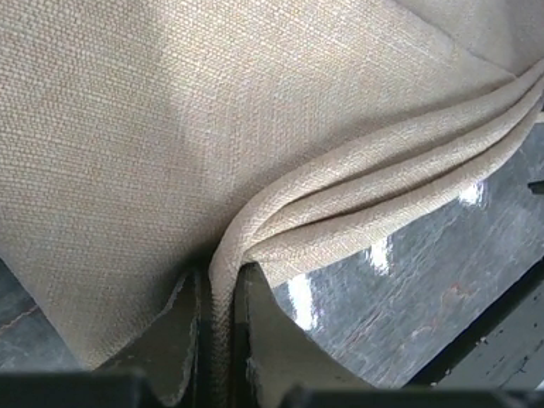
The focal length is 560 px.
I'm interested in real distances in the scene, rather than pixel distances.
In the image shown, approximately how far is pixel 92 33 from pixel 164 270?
6.0 centimetres

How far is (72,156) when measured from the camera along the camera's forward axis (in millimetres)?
118

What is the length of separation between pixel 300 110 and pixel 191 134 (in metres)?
0.035

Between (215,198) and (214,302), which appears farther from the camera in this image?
(215,198)

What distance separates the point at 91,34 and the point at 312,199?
74mm

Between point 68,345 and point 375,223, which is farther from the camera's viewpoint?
point 375,223

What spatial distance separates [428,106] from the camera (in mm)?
187

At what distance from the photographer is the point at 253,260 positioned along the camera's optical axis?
146mm

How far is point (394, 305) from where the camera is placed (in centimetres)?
24.5

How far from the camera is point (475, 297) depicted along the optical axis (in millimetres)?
298

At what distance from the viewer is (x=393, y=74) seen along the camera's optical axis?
0.172 metres

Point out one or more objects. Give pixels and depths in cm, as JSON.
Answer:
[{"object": "cloth", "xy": [198, 75], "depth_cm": 13.2}]

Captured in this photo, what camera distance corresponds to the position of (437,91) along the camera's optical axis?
0.614 ft

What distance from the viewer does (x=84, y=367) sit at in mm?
146

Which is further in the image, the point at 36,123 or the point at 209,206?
the point at 209,206

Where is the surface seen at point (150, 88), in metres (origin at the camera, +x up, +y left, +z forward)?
(0.026, 0.028, 0.125)

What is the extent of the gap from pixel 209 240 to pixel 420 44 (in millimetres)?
91

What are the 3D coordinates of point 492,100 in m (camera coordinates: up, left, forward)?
(0.036, -0.077, 0.201)
